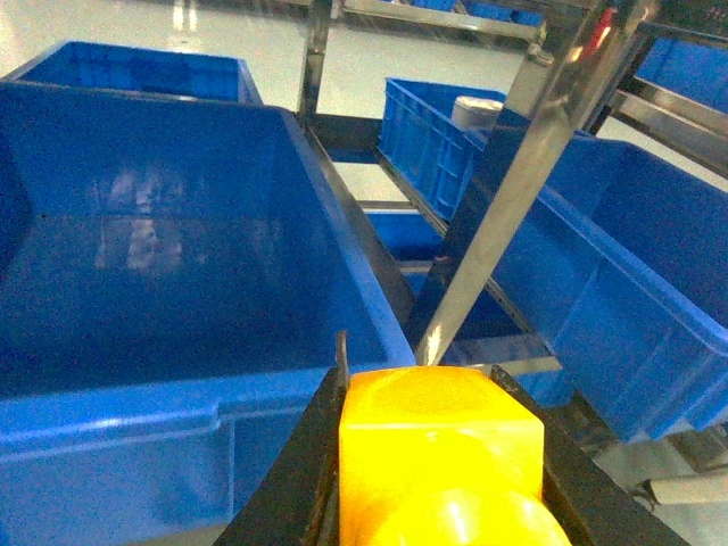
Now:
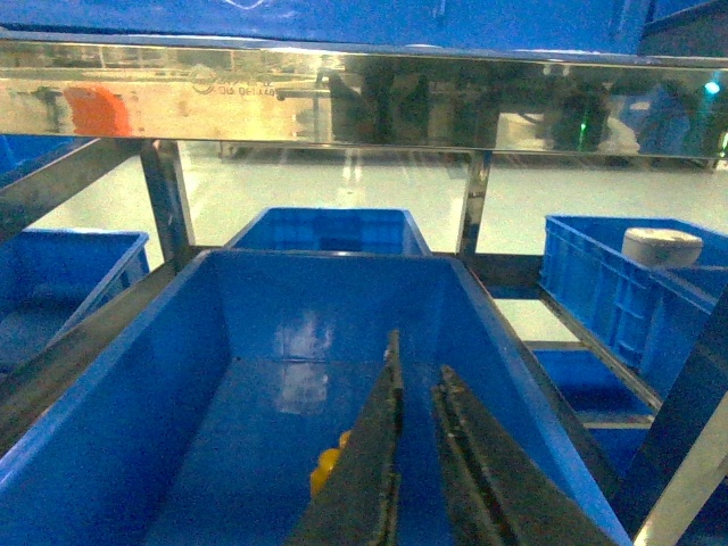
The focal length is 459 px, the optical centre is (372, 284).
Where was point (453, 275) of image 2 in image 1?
[282, 127]
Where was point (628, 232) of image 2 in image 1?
[458, 100]
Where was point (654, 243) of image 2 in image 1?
[478, 112]
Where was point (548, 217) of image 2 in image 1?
[388, 80]
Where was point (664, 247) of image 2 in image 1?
[485, 115]
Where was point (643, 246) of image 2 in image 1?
[468, 113]
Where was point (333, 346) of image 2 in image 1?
[159, 200]
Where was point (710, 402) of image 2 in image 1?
[476, 224]
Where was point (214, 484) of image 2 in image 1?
[26, 338]
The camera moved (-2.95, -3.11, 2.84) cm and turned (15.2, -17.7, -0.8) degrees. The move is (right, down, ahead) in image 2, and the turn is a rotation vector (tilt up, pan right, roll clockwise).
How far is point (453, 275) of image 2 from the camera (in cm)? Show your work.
Match in image 1: (282, 127)
Lens distortion: small
Without the rotation = (282, 127) rotated by (-15.2, 17.7, 0.8) degrees = (428, 256)
Parallax in x = 428 − 453 = -25 px
Pixels from centre = 428 − 372 = 56 px
Depth = (focal length × move right − pixels from centre × move ahead) / parallax = (459 × (-2.95) − 56 × 2.84) / (-25) = (-1354.05 − 159.04) / (-25) = -1513.09 / (-25) = 60.5 cm
